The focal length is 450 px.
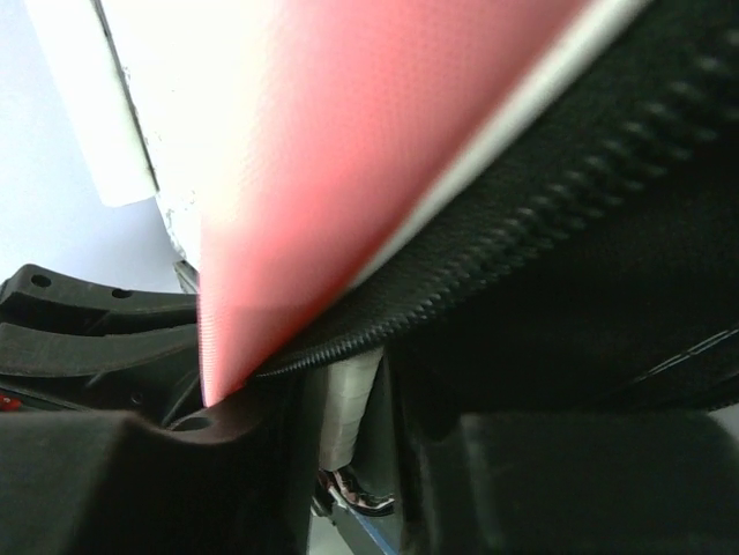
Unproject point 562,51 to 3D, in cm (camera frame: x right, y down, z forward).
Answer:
(2.3, -2.8, 5.4)

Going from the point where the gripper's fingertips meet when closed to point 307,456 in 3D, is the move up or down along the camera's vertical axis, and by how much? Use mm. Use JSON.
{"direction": "down", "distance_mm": 28}

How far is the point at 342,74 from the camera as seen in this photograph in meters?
0.062

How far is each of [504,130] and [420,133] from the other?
0.011 meters

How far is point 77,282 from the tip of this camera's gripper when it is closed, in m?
0.149

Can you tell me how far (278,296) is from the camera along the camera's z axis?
8.2 centimetres

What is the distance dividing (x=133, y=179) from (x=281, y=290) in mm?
561

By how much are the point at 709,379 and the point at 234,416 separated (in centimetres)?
8.8

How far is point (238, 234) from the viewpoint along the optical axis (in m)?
0.077

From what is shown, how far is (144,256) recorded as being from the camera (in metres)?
0.681

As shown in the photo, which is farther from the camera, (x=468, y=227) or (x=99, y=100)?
(x=99, y=100)

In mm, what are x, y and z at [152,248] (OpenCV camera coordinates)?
(-334, -48, 685)

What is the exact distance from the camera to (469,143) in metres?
0.063

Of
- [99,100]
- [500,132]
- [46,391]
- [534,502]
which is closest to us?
[534,502]

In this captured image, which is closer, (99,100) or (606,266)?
(606,266)

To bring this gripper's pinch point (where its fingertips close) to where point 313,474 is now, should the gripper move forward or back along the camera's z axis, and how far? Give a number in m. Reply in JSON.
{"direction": "back", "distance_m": 0.023}

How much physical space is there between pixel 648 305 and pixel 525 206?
0.140 feet

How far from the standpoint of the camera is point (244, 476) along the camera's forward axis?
67 mm

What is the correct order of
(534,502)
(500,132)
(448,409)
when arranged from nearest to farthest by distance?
(534,502), (500,132), (448,409)

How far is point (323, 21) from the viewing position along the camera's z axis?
60 millimetres

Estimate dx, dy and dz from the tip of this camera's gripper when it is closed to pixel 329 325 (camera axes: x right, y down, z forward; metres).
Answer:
(-0.002, -0.011, -0.063)

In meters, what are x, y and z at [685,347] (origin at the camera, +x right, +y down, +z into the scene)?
(0.059, 0.013, 0.084)

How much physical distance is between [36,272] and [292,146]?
199 millimetres

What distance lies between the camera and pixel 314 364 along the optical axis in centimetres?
9.1

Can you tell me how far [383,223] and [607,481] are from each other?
0.049 metres

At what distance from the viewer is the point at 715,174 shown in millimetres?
69

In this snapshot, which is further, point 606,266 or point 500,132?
point 606,266
